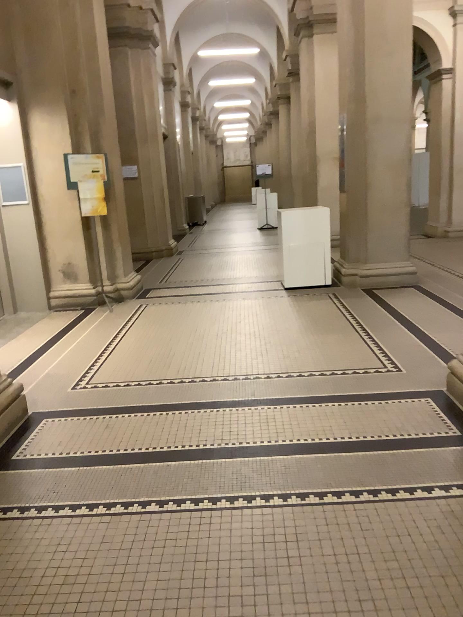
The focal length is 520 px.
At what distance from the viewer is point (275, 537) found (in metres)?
2.06

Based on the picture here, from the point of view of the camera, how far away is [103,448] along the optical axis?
111 inches

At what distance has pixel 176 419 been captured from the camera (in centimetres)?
315

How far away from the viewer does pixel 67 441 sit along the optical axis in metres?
2.95

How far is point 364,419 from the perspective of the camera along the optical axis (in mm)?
3008

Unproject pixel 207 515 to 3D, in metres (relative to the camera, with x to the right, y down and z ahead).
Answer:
(-0.11, 0.89, 2.20)

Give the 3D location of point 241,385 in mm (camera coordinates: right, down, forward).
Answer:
(61, 553, 3615)

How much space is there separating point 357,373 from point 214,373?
1.04 meters

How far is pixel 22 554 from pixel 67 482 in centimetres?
47

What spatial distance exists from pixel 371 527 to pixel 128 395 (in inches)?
78.0

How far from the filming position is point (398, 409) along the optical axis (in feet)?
10.1

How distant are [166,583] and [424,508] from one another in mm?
1092

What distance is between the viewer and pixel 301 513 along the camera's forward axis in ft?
7.18

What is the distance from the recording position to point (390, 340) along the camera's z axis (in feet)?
14.3

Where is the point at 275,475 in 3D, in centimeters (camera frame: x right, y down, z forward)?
(20, 80, 247)

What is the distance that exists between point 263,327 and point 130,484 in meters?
2.63

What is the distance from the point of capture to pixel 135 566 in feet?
6.42
